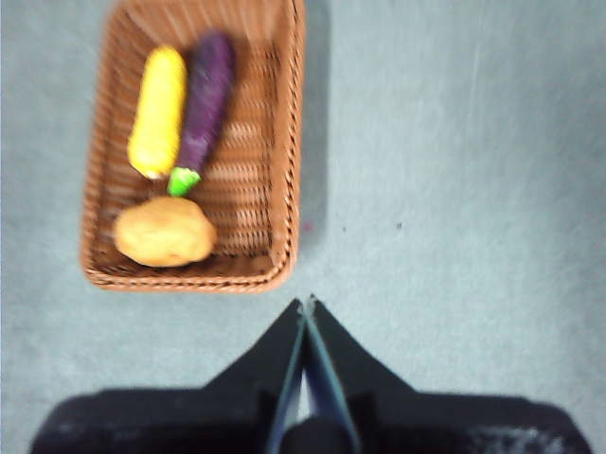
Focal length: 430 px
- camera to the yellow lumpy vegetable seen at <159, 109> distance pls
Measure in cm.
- I'd estimate 39.9 cm.
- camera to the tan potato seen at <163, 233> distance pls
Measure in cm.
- I'd estimate 35.6 cm.
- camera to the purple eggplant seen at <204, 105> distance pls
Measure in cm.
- I'd estimate 39.8 cm.
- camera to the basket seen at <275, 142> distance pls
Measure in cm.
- I'd estimate 41.6 cm.
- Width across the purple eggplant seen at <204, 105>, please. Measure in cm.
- Probably around 3.3 cm.
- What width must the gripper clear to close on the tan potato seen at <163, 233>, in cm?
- 8.7 cm or so.
